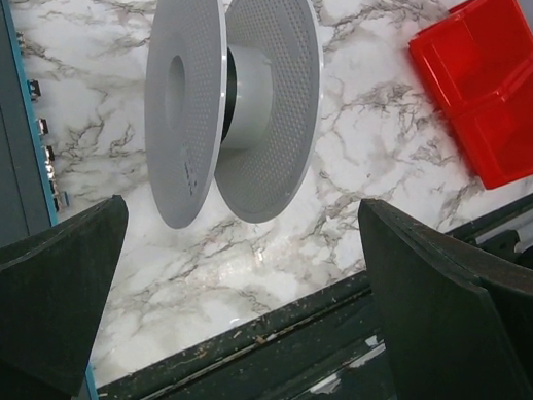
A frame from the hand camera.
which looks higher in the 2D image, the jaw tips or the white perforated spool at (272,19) The white perforated spool at (272,19)
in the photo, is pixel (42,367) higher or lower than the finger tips Lower
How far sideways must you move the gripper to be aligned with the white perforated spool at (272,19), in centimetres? 1.4 centimetres right
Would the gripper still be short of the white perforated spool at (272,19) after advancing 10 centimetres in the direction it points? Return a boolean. True
